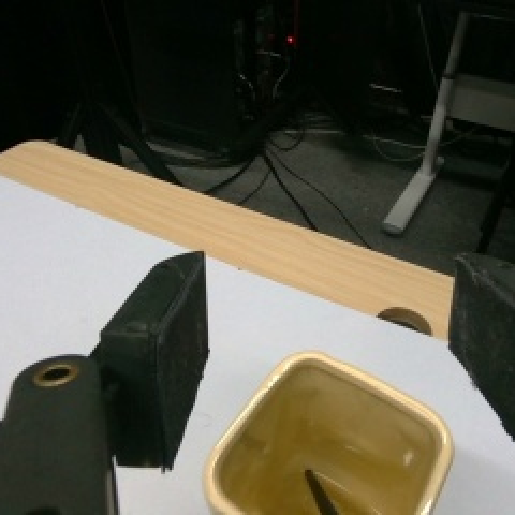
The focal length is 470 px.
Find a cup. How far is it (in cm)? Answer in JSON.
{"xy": [331, 451], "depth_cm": 25.4}
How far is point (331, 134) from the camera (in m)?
1.985
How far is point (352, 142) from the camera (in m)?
1.937
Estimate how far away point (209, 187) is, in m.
1.680
